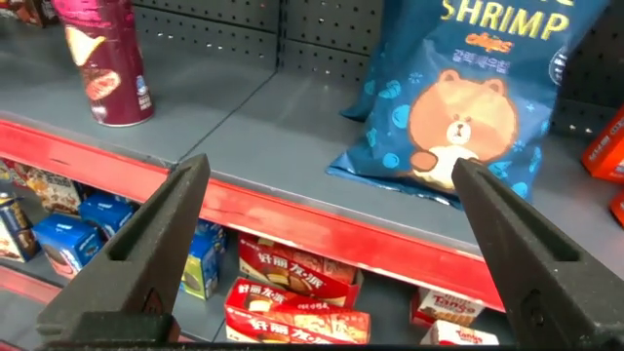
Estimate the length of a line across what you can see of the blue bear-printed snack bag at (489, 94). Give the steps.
Actual size ≈ 13.7 cm
Edge pixels: (395, 57), (549, 118)
Size in pixels = √((549 − 395)² + (118 − 57)²) = 166 px
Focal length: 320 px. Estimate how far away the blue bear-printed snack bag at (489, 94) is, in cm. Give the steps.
Depth = focal length × actual size ÷ size in pixels = 320 × 13.7 ÷ 166 = 26.4 cm
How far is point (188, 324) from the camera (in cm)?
58.0
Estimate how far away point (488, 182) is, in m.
0.106
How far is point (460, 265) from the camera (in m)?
0.282
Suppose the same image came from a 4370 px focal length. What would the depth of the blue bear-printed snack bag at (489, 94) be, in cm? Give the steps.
Depth = focal length × actual size ÷ size in pixels = 4370 × 13.7 ÷ 166 = 360.7 cm
